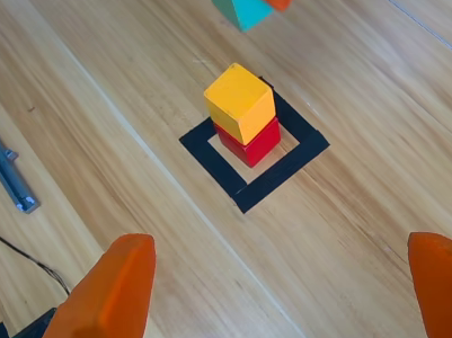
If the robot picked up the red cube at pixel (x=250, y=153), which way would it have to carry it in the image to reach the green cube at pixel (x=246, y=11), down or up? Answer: Up.
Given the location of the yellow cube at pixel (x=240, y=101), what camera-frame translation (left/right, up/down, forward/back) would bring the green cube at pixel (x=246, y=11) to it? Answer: Left 7 millimeters, then down 43 millimeters, then forward 57 millimeters.
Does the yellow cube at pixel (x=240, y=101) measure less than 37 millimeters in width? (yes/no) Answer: No.
